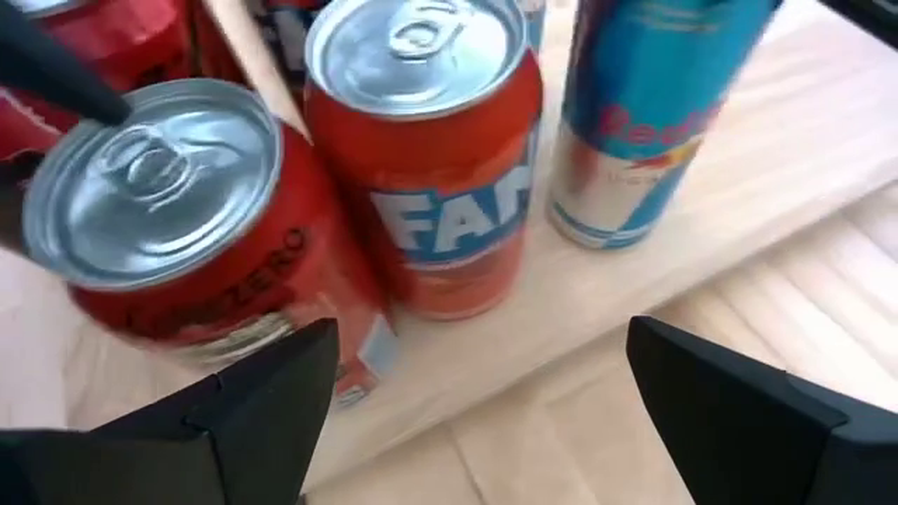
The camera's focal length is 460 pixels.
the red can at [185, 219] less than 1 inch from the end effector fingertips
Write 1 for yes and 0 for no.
0
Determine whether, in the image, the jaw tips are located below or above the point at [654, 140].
below
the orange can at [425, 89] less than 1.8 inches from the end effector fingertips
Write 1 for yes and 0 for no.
0
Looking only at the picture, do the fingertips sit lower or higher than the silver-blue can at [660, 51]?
lower
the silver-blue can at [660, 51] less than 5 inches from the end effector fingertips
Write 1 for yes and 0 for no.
1
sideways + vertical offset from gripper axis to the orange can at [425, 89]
0.6 inches left, 2.2 inches up
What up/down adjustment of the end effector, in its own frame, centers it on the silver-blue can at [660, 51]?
2.5 inches up
